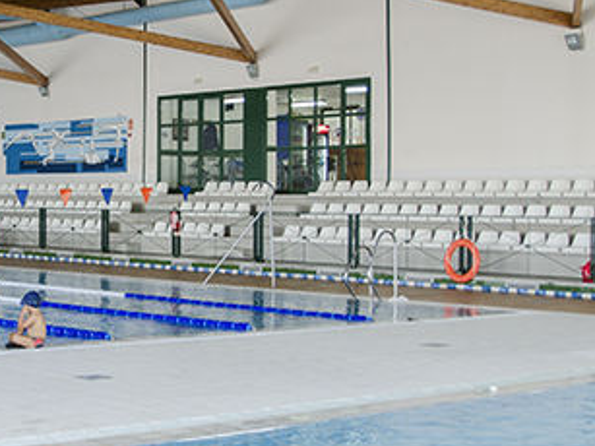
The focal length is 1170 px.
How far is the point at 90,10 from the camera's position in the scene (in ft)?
78.4

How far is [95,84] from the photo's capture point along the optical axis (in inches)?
921

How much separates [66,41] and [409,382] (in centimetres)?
1843

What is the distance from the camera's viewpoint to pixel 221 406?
6.10 metres

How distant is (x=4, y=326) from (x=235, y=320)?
2.24 m

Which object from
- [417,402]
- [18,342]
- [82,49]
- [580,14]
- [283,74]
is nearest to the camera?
[417,402]

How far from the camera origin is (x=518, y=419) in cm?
633

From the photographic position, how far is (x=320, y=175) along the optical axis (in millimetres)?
19747

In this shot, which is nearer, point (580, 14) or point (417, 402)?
point (417, 402)

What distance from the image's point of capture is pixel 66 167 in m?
24.0

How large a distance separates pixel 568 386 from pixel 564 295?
707 cm

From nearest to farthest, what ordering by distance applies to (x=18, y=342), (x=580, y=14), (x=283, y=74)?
(x=18, y=342)
(x=580, y=14)
(x=283, y=74)

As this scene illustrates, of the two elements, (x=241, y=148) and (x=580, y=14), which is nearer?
(x=580, y=14)

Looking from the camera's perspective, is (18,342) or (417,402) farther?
(18,342)

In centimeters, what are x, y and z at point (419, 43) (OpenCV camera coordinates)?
(179, -268, 1809)

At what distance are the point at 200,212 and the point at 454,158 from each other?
459cm

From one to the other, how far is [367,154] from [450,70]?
202cm

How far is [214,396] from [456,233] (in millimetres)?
10386

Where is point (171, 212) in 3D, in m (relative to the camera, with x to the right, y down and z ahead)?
(-2.14, -0.18, 19.65)

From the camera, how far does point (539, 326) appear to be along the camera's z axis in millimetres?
10464

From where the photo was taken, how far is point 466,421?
6.22 metres

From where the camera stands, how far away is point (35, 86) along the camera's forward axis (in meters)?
24.5

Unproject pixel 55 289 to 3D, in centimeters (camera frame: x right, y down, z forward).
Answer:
(-299, 82, 1421)
